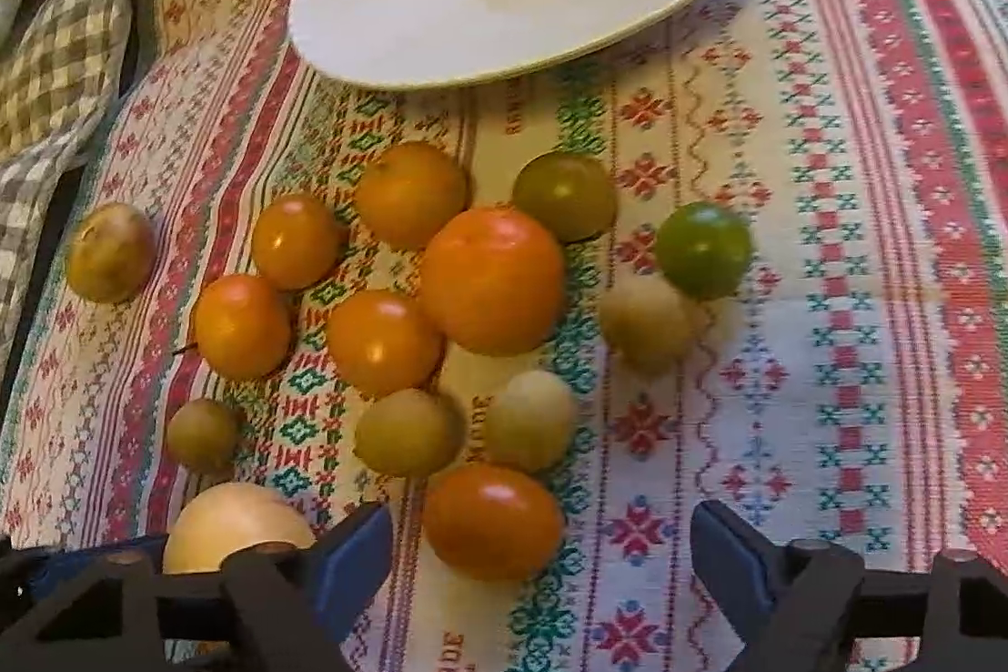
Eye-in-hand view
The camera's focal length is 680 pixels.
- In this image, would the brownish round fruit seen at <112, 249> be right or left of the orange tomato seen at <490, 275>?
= left
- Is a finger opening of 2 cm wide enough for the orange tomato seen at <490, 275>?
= Nope
